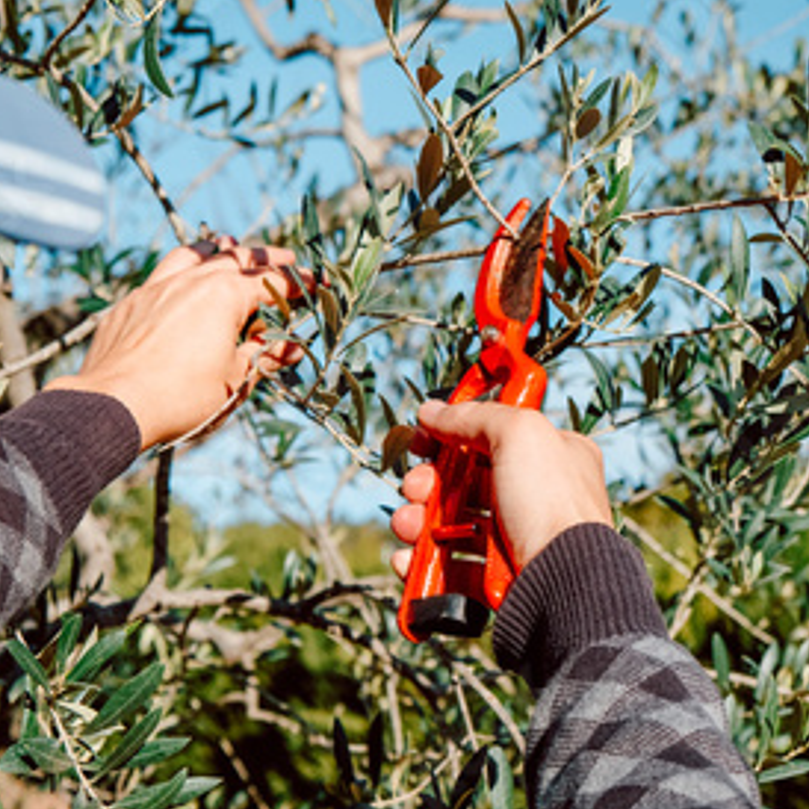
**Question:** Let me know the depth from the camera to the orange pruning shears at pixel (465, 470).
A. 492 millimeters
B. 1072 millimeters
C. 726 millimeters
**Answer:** C.

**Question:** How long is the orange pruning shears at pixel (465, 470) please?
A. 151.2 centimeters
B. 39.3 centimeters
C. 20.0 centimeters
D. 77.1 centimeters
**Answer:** C.

